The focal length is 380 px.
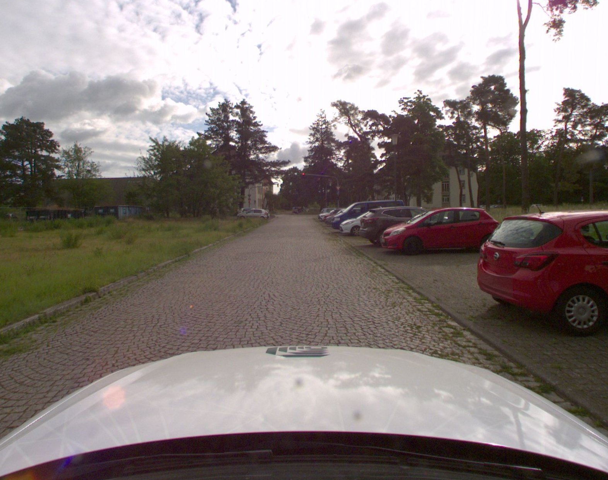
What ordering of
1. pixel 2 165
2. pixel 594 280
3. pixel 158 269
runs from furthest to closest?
pixel 2 165
pixel 158 269
pixel 594 280

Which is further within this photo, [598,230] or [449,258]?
[449,258]

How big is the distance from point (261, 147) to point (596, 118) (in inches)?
2221

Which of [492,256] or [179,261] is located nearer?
[492,256]

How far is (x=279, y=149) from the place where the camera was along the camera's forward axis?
67.6 meters

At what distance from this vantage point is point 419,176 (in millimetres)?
58741

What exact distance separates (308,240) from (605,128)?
6502 centimetres

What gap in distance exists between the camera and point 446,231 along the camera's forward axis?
12.3 meters

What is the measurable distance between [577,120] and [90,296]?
8255 cm

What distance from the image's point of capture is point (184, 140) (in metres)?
44.1

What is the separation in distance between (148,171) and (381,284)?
40.7 metres

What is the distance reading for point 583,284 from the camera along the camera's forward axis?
4.94m

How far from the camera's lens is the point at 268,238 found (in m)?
19.6

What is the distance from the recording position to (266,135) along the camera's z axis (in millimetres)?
69846

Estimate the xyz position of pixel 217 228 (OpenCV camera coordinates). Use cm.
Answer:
(-551, -78, 2370)

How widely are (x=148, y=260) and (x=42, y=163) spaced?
267ft

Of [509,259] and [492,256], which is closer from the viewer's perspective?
[509,259]

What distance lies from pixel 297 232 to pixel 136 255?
43.7 ft

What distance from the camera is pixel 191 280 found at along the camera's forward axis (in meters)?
8.21

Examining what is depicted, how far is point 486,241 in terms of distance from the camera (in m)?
5.95

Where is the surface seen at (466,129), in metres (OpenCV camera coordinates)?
(30.41, -20.68, 70.15)

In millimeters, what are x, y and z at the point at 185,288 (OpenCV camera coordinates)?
(-2361, 931, 7466)

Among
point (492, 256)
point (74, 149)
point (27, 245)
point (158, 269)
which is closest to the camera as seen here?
point (492, 256)
